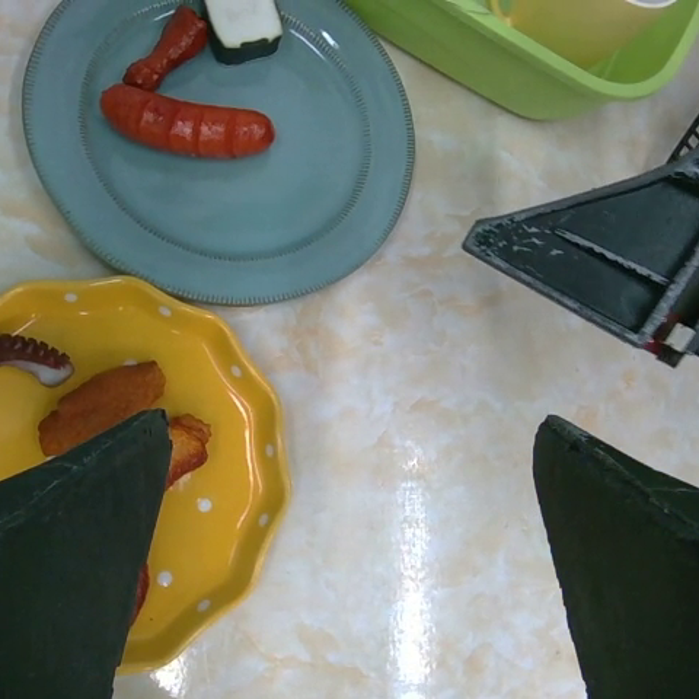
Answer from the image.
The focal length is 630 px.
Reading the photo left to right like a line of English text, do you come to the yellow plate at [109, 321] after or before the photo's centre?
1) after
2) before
2)
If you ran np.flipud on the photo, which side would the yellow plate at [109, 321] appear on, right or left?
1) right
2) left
2)
